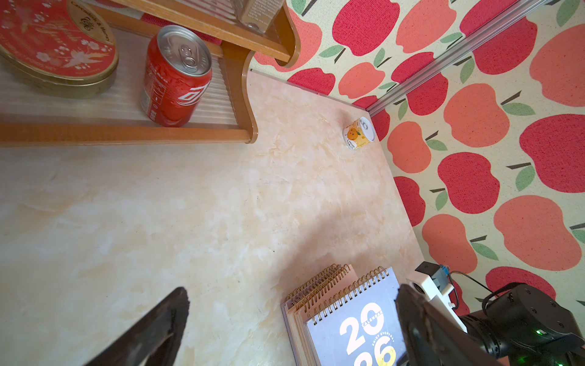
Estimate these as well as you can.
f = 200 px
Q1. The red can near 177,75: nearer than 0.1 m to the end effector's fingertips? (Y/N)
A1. N

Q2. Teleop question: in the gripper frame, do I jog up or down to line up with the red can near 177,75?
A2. Up

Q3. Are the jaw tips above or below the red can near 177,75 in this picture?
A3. Below

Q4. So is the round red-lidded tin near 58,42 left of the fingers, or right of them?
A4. Left

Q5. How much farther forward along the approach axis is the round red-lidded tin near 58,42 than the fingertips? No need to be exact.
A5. 19 cm

